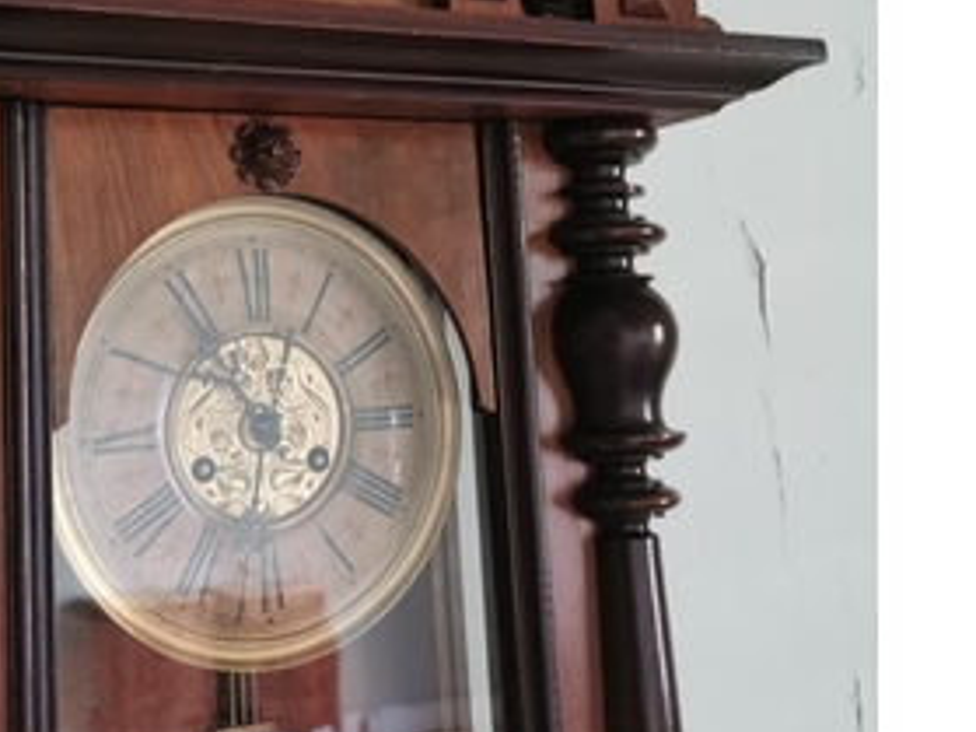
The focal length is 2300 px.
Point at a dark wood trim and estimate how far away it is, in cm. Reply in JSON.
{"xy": [159, 50], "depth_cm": 87.9}
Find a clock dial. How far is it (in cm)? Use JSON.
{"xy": [257, 436], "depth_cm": 93.5}
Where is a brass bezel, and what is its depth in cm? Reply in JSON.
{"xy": [425, 488], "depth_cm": 95.9}
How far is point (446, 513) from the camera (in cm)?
96.1
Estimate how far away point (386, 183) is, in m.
0.95
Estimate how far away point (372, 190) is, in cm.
95.2
